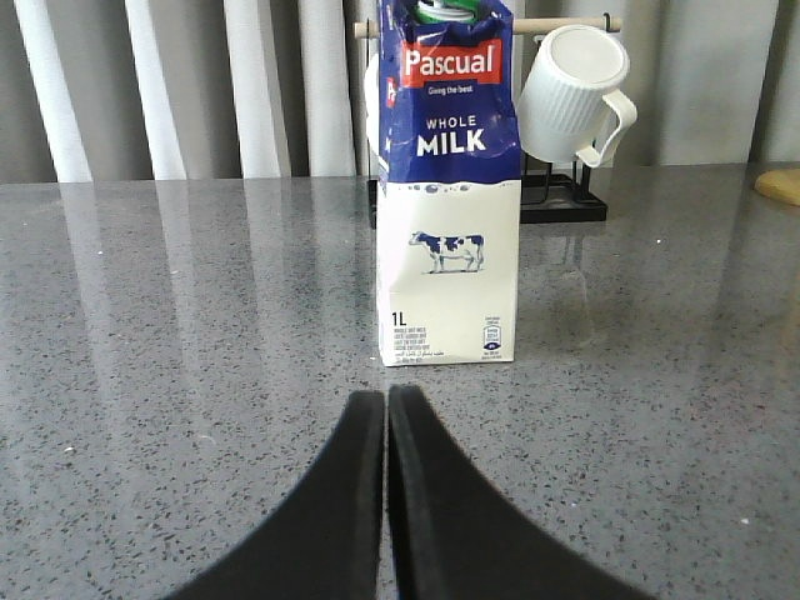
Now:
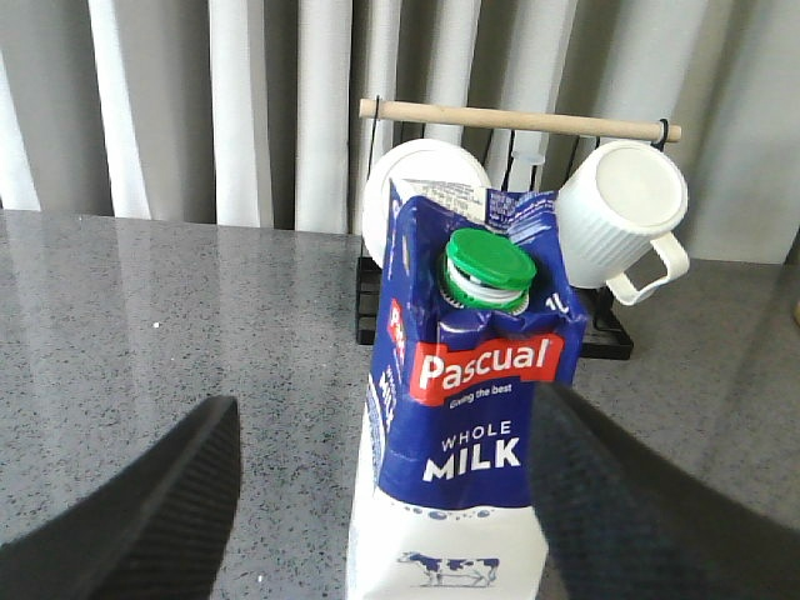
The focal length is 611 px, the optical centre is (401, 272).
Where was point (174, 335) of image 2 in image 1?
[220, 234]
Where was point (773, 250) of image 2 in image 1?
[734, 151]
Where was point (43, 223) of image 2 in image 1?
[95, 187]
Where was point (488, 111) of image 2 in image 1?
hidden
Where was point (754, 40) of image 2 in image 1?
out of view
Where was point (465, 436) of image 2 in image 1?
[443, 123]
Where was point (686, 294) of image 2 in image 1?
[658, 185]
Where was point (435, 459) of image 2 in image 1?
[423, 135]
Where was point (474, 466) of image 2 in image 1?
[453, 150]
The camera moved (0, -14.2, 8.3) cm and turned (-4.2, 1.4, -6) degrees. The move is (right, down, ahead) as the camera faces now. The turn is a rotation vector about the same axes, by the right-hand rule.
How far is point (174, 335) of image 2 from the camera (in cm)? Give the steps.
Same point in image 1: (220, 234)
Lens distortion: small
With the camera's turn undone = (220, 234) rotated by (4.2, -1.4, 6) degrees = (209, 168)
Parallax in y = 168 − 335 = -167 px
Pixels from centre = 168 − 272 = -104 px
Depth = (focal length × move down − pixels from centre × move ahead) / parallax = (611 × (-14.2) − (-104) × 8.3) / (-167) = (-8676.2 − (-863.2)) / (-167) = -7813 / (-167) = 46.8 cm
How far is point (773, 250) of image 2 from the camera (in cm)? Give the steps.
Same point in image 1: (734, 151)
Lens distortion: small
With the camera's turn undone = (734, 151) rotated by (4.2, -1.4, 6) degrees = (733, 141)
Parallax in y = 141 − 250 = -109 px
Pixels from centre = 141 − 272 = -131 px
Depth = (focal length × move down − pixels from centre × move ahead) / parallax = (611 × (-14.2) − (-131) × 8.3) / (-109) = (-8676.2 − (-1087.3)) / (-109) = -7588.9 / (-109) = 69.6 cm
